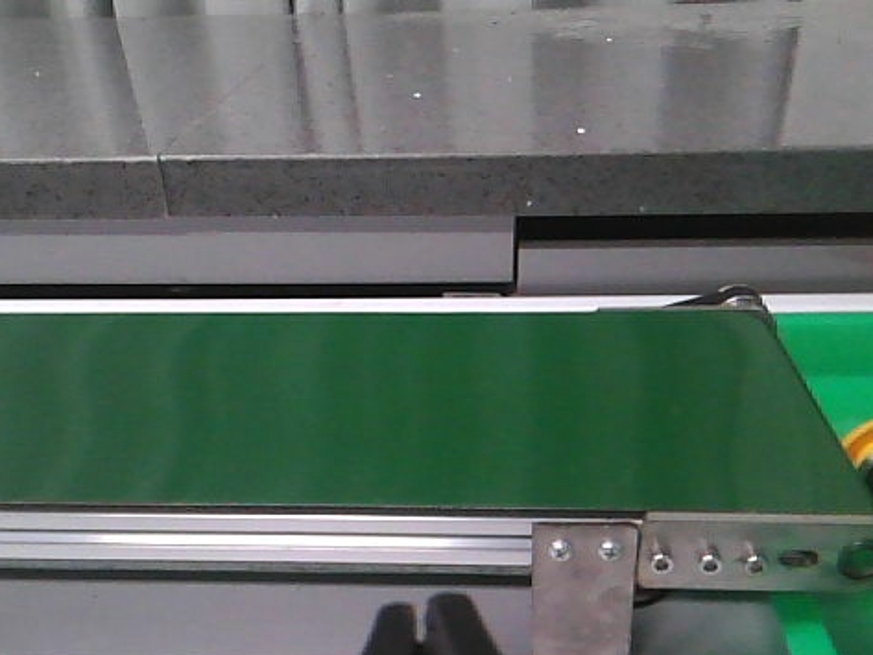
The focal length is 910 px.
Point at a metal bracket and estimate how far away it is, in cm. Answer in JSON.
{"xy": [584, 561], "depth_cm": 29.4}
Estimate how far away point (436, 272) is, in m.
0.605
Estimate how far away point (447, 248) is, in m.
0.593
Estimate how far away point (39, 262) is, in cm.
61.6
